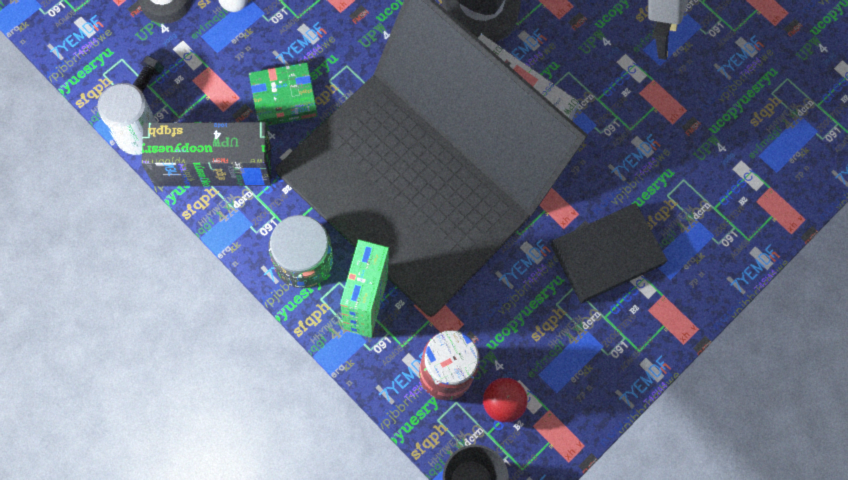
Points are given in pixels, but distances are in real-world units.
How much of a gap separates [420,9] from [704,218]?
528 mm

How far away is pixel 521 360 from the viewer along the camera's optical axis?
65.40 inches

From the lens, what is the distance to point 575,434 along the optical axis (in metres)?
1.635

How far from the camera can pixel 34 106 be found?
273.3 centimetres

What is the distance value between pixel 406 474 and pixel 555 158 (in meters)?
1.139

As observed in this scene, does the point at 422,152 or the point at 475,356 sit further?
the point at 422,152

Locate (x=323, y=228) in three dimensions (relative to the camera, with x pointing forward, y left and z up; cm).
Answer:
(160.5, 14.0, 1.6)

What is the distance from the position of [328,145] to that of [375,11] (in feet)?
0.784

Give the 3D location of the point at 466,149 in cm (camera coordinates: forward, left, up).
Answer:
(172.0, -6.3, 13.5)

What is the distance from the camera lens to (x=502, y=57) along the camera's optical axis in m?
1.693

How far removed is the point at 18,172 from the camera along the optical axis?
105.75 inches

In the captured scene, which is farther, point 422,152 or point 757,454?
point 757,454

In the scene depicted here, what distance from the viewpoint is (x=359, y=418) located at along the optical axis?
2.561m

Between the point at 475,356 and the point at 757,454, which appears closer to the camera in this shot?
the point at 475,356

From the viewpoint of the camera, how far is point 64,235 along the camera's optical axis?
104.29 inches

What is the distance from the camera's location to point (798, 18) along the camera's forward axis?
1.831 metres

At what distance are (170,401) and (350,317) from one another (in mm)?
1124
